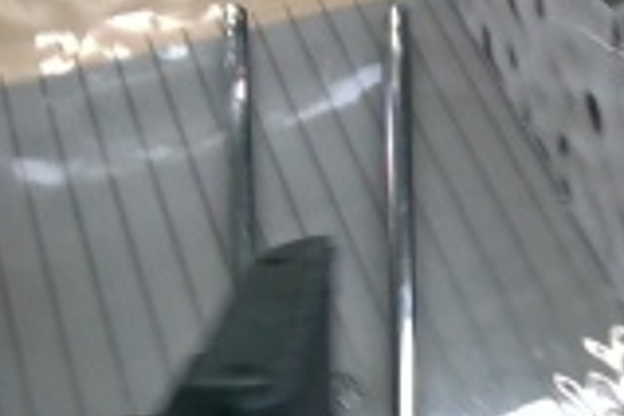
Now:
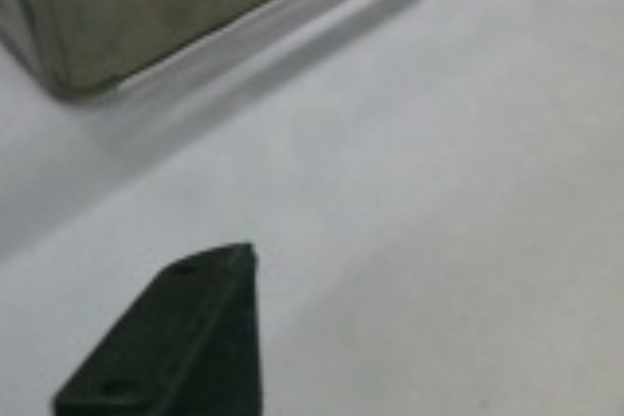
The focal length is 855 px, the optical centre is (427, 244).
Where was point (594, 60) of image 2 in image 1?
out of view
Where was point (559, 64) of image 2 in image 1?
out of view
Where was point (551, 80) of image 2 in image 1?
out of view
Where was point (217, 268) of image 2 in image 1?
on the gripper
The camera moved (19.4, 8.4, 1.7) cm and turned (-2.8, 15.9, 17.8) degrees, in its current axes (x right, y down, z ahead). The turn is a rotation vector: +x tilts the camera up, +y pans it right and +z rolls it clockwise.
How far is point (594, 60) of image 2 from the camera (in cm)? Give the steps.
Match in image 1: out of view, so can't triangulate
Depth ≈ 24.8 cm
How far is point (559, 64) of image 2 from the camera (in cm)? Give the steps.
Match in image 1: out of view, so can't triangulate
Depth ≈ 24.4 cm
